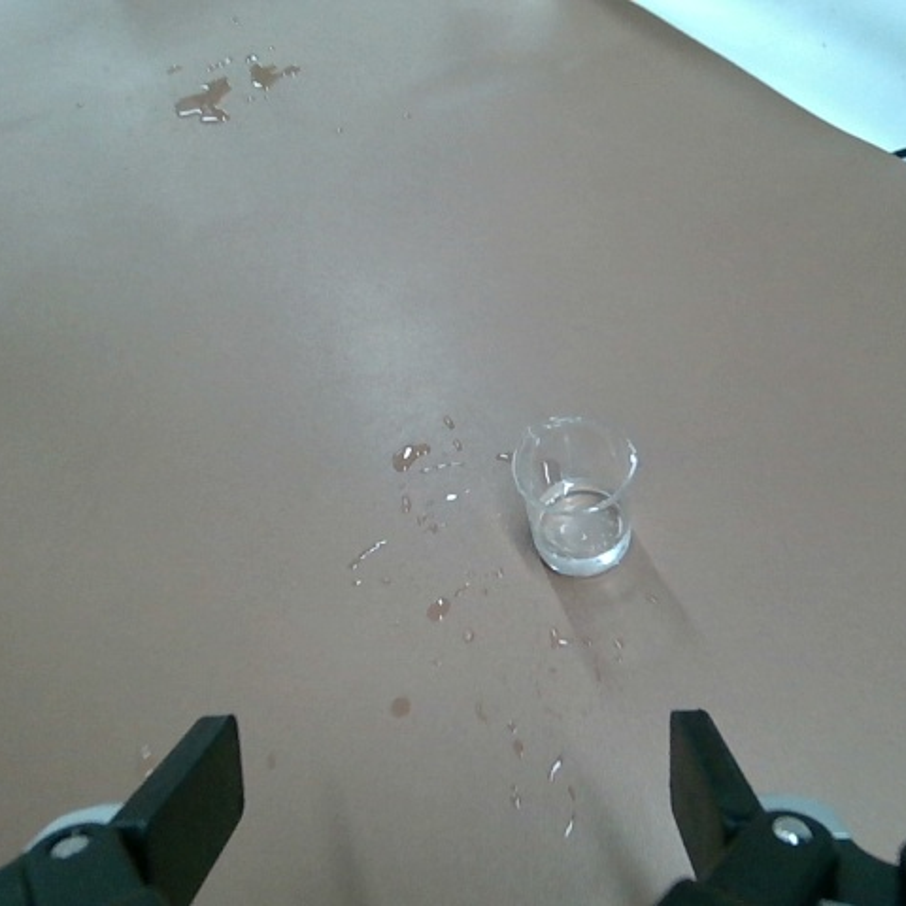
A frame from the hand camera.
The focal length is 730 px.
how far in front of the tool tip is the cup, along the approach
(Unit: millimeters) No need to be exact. 206
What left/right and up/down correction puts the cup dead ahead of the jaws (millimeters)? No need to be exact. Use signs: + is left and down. -45, -32
